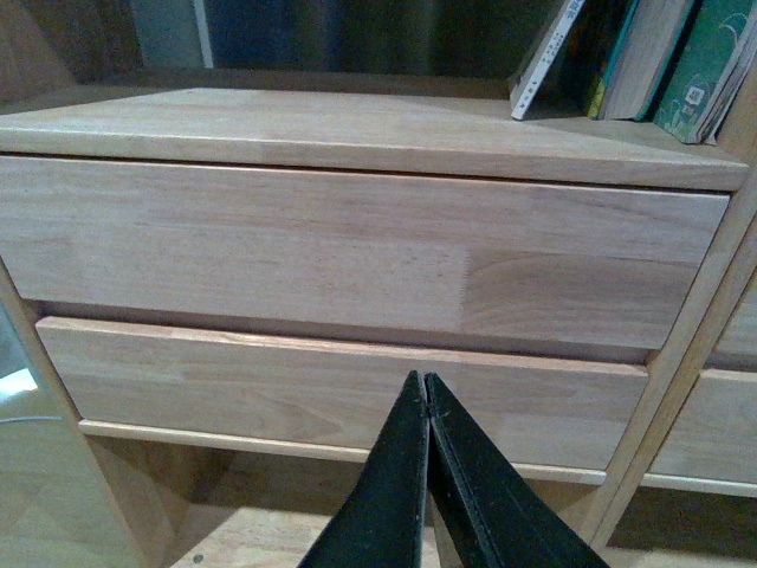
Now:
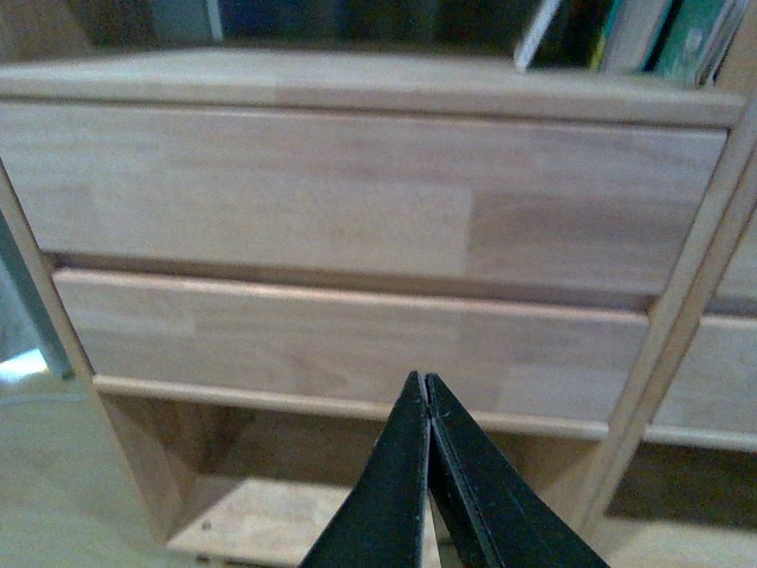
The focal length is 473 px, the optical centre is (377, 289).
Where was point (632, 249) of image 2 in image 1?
[631, 305]
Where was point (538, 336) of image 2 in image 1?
[535, 388]
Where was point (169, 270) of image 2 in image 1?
[156, 318]
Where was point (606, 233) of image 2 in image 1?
[604, 290]
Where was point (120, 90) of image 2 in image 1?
[101, 145]
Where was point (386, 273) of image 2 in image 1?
[378, 327]
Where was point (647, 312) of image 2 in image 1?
[646, 366]
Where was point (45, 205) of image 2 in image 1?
[26, 255]
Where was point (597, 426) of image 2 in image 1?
[595, 472]
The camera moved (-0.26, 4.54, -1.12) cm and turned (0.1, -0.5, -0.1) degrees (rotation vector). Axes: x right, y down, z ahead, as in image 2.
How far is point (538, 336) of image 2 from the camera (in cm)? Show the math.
Same point in image 1: (535, 388)
Lens distortion: small
Without the rotation = (535, 388) rotated by (-0.1, 0.5, 0.1) degrees = (539, 389)
Disparity in y = 389 - 336 = 53 px
Pixels from centre = 389 - 289 = 100 px
Depth = (focal length × move down - pixels from centre × move ahead) / disparity = (473 × 4.54 - 100 × (-1.12)) / 53 = (2147.42 - (-112)) / 53 = 2259.42 / 53 = 42.6 cm
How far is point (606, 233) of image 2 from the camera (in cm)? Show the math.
Same point in image 1: (604, 290)
Lens distortion: small
Without the rotation = (604, 290) rotated by (-0.1, 0.5, 0.1) degrees = (609, 291)
Disparity in y = 291 - 233 = 58 px
Pixels from centre = 291 - 289 = 2 px
Depth = (focal length × move down - pixels from centre × move ahead) / disparity = (473 × 4.54 - 2 × (-1.12)) / 58 = (2147.42 - (-2.24)) / 58 = 2149.66 / 58 = 37.1 cm
